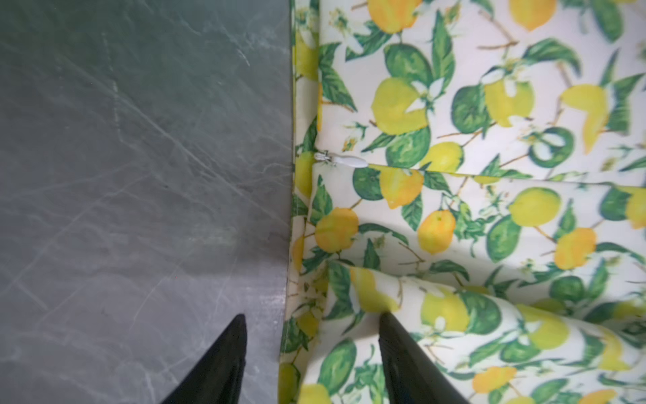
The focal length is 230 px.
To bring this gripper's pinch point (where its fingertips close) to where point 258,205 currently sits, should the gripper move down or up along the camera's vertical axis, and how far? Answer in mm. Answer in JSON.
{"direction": "up", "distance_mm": 47}

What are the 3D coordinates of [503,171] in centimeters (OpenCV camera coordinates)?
(9.2, -1.2, 11.0)

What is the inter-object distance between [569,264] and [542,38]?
4.20 inches

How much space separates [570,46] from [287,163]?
131 millimetres

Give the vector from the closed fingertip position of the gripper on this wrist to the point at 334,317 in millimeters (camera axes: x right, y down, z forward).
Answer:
(9, -3, 2)

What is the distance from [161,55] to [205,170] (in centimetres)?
4.8

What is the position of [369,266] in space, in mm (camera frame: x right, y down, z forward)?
(28, 33, 118)

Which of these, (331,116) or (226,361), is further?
(331,116)

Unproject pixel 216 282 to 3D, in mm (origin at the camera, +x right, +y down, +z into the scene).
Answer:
(-51, 41, 117)

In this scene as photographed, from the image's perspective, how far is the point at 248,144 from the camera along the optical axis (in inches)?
4.18

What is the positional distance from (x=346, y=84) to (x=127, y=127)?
0.098m

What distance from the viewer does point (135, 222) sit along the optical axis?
107 millimetres

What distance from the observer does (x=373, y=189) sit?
0.350 feet

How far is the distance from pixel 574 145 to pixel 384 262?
103mm

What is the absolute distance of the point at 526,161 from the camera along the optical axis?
10.8 centimetres

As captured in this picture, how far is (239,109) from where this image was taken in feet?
0.338

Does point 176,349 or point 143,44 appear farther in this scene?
point 176,349

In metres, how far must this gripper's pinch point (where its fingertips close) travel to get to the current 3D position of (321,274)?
0.027

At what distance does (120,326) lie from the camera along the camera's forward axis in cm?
11.6

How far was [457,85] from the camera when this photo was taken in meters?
0.098

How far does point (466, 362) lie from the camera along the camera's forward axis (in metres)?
0.111

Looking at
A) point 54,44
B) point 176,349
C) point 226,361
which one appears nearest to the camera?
point 226,361

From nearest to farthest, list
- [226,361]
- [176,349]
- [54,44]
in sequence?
[226,361]
[54,44]
[176,349]

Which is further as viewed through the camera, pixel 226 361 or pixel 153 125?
pixel 153 125

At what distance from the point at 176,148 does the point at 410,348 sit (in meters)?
0.119

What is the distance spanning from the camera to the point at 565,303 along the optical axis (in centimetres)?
12.6

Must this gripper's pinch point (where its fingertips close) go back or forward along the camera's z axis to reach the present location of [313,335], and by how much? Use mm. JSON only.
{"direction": "forward", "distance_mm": 27}
